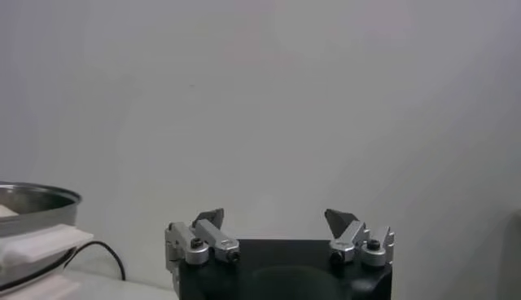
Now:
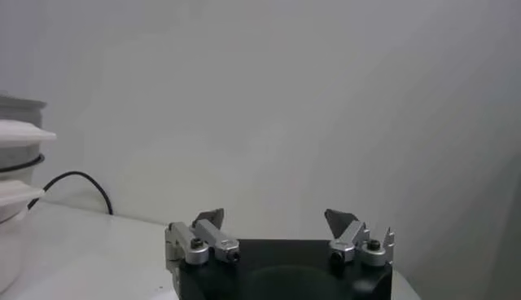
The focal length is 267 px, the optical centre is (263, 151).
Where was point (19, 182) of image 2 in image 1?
[60, 277]
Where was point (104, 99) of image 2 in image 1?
[123, 172]
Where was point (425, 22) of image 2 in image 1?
[403, 109]
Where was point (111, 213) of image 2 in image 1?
[123, 278]
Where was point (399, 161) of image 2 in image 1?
[390, 230]
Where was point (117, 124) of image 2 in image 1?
[134, 195]
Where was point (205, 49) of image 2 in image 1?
[214, 129]
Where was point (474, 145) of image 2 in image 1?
[458, 216]
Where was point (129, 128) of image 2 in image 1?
[144, 198]
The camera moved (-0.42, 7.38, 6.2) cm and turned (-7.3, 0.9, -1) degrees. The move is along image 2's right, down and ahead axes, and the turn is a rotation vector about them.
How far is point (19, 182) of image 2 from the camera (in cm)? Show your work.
Same point in image 1: (60, 277)
Lens distortion: small
With the camera's turn undone = (60, 277) rotated by (7.3, -0.9, 1) degrees = (62, 235)
Shift in y = 235 - 182 = 53 px
Pixels from centre = 235 - 151 = 84 px
Depth = (focal length * move down - pixels from centre * move ahead) / shift = (267 * 7.38 - 84 * 6.2) / 53 = (1970.46 - 520.8) / 53 = 1449.66 / 53 = 27.4 cm
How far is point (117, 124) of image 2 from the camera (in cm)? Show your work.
Same point in image 1: (134, 195)
Lens distortion: small
With the camera's turn undone = (134, 195) rotated by (7.3, -0.9, 1) degrees = (130, 159)
Shift in y = 159 - 124 = 35 px
Pixels from centre = 159 - 151 = 8 px
Depth = (focal length * move down - pixels from centre * move ahead) / shift = (267 * 7.38 - 8 * 6.2) / 35 = (1970.46 - 49.6) / 35 = 1920.86 / 35 = 54.9 cm
